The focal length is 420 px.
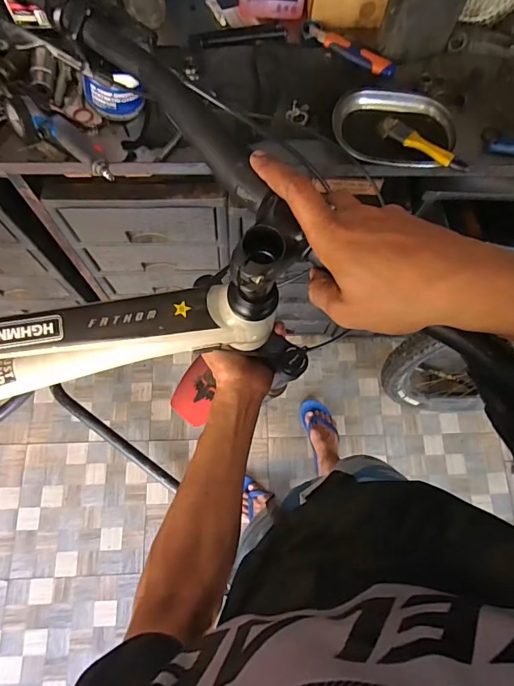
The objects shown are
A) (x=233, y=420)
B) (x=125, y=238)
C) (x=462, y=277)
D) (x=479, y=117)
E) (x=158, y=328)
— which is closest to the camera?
(x=462, y=277)

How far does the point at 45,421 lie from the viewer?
4.553ft

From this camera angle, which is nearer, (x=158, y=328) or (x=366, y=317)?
(x=366, y=317)

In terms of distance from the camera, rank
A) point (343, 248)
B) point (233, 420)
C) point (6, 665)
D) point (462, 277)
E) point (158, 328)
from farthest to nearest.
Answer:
point (6, 665) → point (233, 420) → point (158, 328) → point (343, 248) → point (462, 277)

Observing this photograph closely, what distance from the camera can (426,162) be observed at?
723 millimetres

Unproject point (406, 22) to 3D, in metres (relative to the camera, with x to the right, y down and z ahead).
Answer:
(0.251, -0.540, 0.708)

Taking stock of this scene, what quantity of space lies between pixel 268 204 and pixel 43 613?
1437mm

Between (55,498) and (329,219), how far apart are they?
1.368m

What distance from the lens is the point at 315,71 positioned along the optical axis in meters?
0.762

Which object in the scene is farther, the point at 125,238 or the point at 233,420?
the point at 125,238

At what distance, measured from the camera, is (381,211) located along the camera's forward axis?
28.1cm

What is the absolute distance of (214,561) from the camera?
16.30 inches

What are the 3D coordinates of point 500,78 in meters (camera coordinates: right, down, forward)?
(0.458, -0.498, 0.791)

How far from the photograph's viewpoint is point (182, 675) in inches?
9.73

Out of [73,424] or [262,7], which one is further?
[73,424]

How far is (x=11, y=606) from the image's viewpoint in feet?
4.009

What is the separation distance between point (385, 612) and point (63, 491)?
1.323 m

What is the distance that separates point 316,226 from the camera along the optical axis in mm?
278

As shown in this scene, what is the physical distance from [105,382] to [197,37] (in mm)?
1045

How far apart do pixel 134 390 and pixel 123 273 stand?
18.96 inches

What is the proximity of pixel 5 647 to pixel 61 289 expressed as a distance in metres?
1.028

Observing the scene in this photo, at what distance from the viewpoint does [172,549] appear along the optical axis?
0.398 m

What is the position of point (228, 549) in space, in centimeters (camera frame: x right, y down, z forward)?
(-2.9, 21.0, 42.8)
